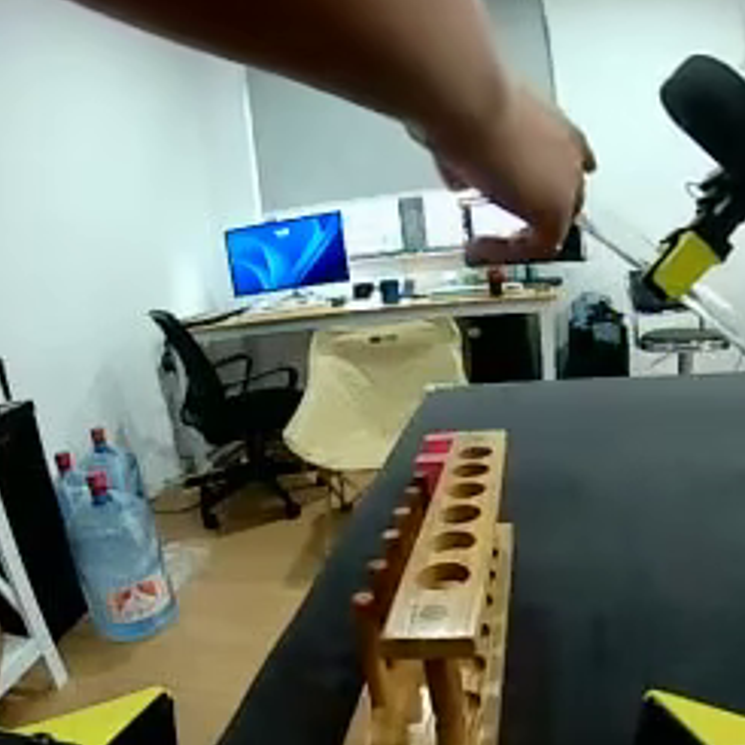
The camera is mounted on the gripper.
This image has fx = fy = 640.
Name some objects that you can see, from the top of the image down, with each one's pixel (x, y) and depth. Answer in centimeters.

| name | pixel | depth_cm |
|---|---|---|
| computer monitor | [305, 250] | 282.8 |
| wooden desk | [539, 305] | 235.0 |
| beige chair | [363, 387] | 206.3 |
| black office chair | [244, 415] | 225.1 |
| blue water bottle | [117, 548] | 163.6 |

